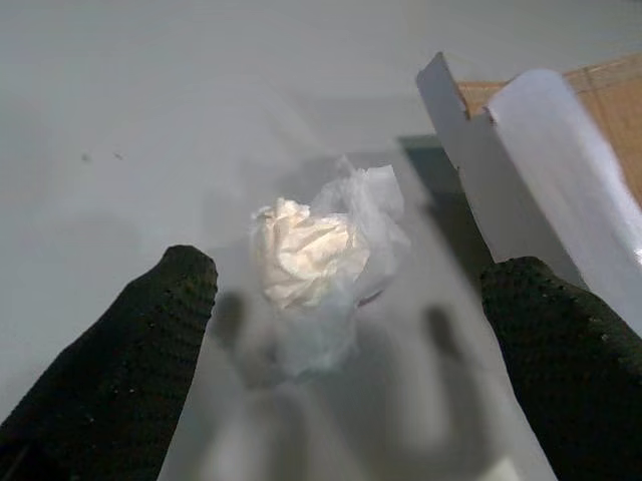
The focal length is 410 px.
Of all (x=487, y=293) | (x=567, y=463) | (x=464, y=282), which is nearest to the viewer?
(x=567, y=463)

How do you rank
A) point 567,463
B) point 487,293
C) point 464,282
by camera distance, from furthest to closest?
point 464,282 > point 487,293 > point 567,463

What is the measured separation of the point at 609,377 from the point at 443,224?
11.9 centimetres

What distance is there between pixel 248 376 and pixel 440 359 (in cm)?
6.5

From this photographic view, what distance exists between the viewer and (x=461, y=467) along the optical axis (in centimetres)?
11.9

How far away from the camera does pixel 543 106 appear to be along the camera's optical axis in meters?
0.101

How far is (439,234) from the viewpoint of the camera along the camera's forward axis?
17.5cm

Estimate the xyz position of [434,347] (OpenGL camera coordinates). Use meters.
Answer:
(0.040, -0.040, -0.141)

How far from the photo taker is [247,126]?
0.629 feet

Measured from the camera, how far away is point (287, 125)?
19.9 cm

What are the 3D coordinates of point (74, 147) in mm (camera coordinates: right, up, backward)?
(-96, 33, -159)

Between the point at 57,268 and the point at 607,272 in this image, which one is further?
the point at 57,268

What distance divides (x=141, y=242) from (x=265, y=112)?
0.095 metres

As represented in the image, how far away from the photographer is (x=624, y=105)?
188 millimetres

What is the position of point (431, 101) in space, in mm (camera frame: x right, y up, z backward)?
(40, 47, -146)

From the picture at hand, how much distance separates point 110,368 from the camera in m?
0.059

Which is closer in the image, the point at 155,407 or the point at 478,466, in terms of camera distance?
the point at 155,407

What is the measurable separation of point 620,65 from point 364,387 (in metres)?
0.191

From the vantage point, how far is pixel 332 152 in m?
0.194

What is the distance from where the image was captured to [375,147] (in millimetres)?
204

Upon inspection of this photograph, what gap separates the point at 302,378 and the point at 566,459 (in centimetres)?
7.5

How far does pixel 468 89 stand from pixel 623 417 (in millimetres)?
114

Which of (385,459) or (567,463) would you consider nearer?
(567,463)
